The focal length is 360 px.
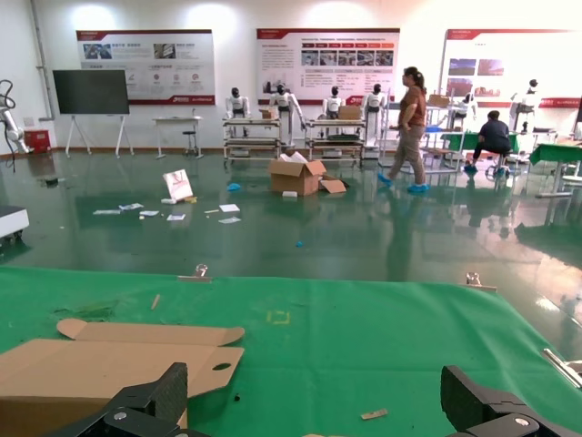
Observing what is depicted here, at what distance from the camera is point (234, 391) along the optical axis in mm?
465

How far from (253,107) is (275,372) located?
6.765m

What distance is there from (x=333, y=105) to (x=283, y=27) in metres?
1.632

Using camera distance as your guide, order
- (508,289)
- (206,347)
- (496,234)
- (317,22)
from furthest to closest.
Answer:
(317,22)
(496,234)
(508,289)
(206,347)

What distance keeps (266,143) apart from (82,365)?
21.002 feet

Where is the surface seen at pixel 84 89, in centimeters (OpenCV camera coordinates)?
(-383.2, -240.5, 647.1)

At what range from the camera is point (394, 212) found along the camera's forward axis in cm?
405.4

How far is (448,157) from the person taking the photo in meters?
6.557

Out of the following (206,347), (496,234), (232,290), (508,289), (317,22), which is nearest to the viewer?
(206,347)

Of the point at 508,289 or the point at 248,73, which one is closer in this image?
the point at 508,289

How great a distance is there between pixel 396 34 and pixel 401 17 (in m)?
0.274

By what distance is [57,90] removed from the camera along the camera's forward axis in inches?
253.92

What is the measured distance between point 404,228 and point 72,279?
10.598 ft

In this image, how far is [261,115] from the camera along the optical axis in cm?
690.3

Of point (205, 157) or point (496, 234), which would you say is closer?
point (496, 234)

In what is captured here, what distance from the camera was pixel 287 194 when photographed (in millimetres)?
4438

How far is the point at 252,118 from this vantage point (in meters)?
6.654

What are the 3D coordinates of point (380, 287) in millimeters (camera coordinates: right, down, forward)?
(182, 138, 742)

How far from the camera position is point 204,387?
16.02 inches

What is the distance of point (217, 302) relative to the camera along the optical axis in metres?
0.676

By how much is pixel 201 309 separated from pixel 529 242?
11.830ft

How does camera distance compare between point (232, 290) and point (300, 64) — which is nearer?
point (232, 290)

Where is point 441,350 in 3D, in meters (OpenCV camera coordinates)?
(0.230, 0.200, 0.548)
